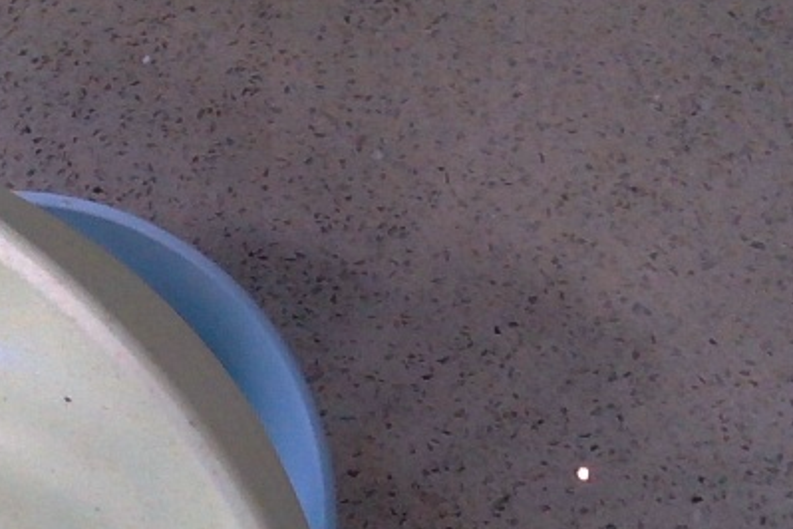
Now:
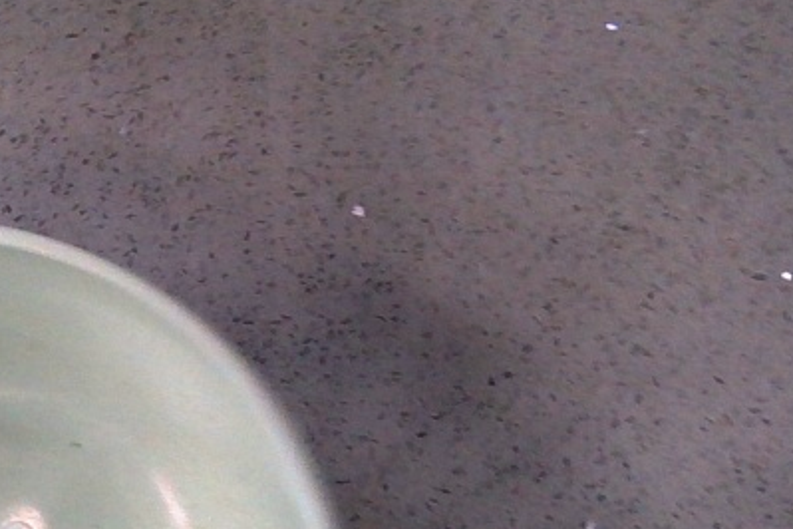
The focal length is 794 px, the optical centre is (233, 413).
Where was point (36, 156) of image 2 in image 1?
[58, 78]
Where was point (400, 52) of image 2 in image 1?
[426, 0]
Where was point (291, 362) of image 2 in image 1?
[303, 299]
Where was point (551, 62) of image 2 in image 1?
[573, 21]
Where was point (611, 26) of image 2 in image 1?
out of view
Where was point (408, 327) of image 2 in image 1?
[419, 272]
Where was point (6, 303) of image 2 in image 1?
moved
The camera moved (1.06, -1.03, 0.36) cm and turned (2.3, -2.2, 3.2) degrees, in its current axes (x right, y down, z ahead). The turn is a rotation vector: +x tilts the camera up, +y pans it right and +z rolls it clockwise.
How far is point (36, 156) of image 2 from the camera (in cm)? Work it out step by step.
Match in image 1: (58, 78)
Lens distortion: small
Corrected for the turn = (58, 78) rotated by (-2.3, 2.2, -3.2) degrees = (75, 127)
Parallax in x = 75 - 36 = 39 px
Pixels from centre = 75 - 233 = -158 px
Depth = (focal length * move right - pixels from centre * move ahead) / parallax = (794 * 1.06 - (-158) * 0.36) / 39 = (841.64 - (-56.88)) / 39 = 898.52 / 39 = 23.0 cm
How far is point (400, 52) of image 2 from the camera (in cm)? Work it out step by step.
Match in image 1: (426, 0)
Lens distortion: small
Corrected for the turn = (426, 0) rotated by (-2.3, 2.2, -3.2) degrees = (432, 25)
Parallax in x = 432 - 400 = 32 px
Pixels from centre = 432 - 233 = 199 px
Depth = (focal length * move right - pixels from centre * move ahead) / parallax = (794 * 1.06 - 199 * 0.36) / 32 = (841.64 - 71.64) / 32 = 770 / 32 = 24.1 cm
